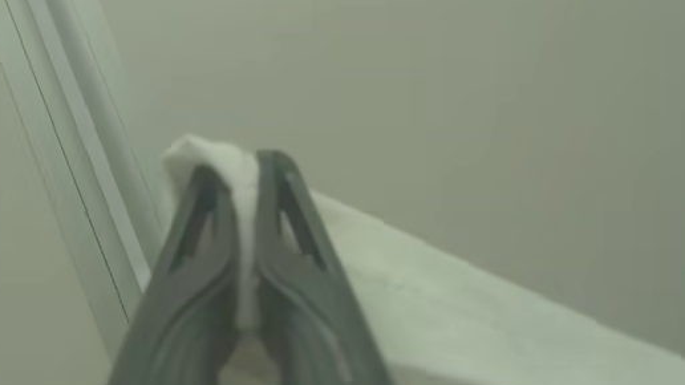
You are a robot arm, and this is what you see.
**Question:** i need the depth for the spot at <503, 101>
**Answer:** 54.6 centimeters

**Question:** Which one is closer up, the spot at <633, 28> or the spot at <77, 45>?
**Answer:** the spot at <77, 45>

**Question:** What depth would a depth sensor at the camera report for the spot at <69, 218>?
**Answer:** 40.1 centimeters

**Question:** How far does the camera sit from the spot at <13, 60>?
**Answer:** 40.7 centimeters

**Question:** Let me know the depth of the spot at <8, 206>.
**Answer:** 38.7 centimeters

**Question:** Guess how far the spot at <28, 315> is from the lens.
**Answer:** 37.7 centimeters

